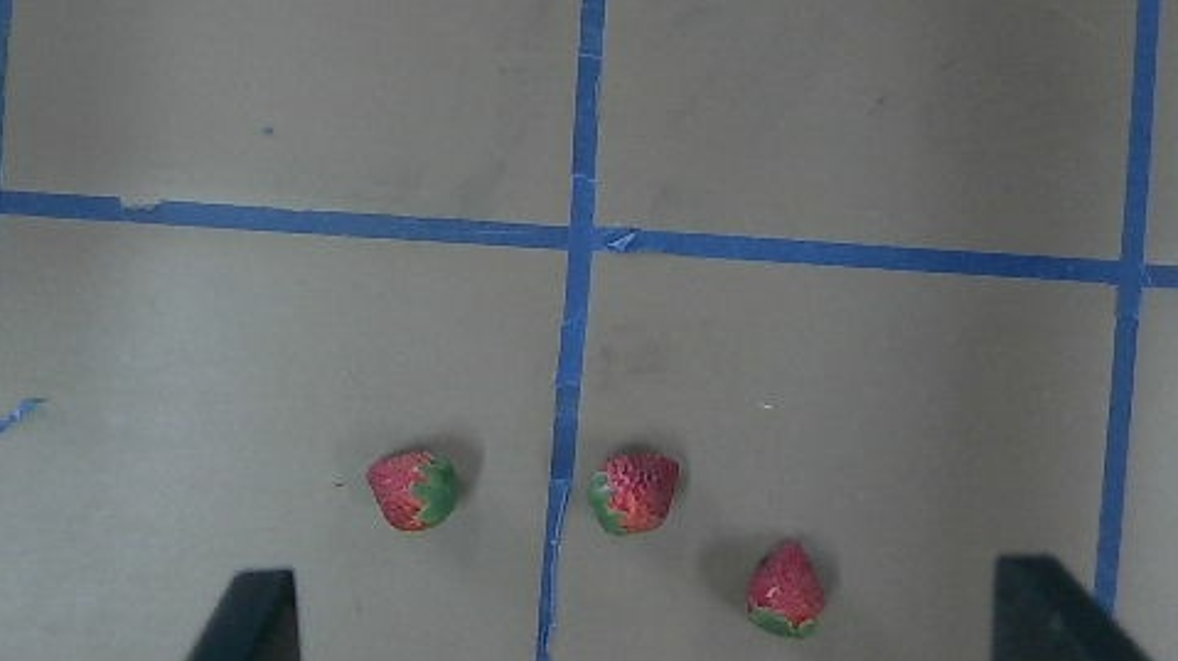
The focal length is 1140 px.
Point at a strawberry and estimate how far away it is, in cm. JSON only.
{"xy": [633, 487], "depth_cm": 45.1}
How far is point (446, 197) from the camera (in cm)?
47.5
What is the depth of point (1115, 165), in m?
0.487
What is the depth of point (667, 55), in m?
0.478
